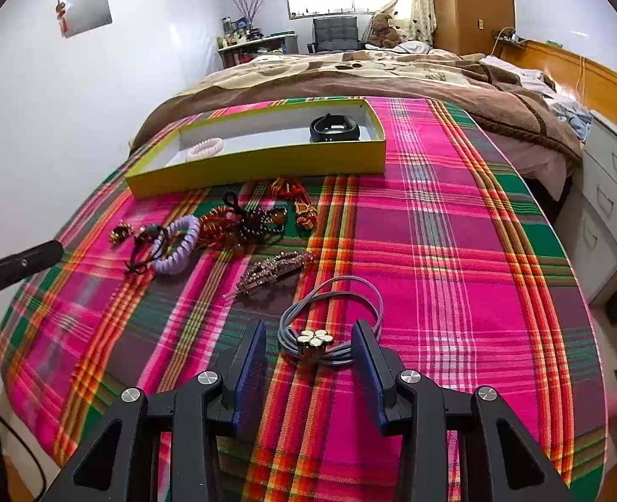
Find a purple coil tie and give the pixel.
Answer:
(178,244)

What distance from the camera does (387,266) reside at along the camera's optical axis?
15.8 centimetres

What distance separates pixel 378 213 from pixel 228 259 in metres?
0.113

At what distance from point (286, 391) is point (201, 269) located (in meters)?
0.105

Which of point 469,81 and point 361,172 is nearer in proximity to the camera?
point 361,172

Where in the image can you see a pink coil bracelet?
[206, 146]

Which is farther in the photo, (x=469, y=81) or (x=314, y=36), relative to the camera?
(x=314, y=36)

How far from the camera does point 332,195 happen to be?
213 mm

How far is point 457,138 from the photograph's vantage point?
0.910 ft

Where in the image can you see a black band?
(335,128)

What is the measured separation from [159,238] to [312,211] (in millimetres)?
127

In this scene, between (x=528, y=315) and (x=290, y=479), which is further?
(x=528, y=315)

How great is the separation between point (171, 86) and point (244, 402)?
229.0cm

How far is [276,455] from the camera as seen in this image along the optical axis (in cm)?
9.1

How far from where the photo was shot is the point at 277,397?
111mm

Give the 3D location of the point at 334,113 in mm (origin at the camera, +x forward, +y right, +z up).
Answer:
(321, 35, 185)

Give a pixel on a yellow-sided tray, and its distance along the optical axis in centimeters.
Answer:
[261, 165], 22.9 centimeters

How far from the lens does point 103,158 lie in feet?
3.838

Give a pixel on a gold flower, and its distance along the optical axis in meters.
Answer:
(315, 337), 0.120 meters

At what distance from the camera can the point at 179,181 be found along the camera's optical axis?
244 millimetres

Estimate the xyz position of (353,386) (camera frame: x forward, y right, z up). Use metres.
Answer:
(0.111, 0.021, -0.063)

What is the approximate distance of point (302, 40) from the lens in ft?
7.247

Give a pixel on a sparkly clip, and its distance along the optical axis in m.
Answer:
(274,268), 0.154 m
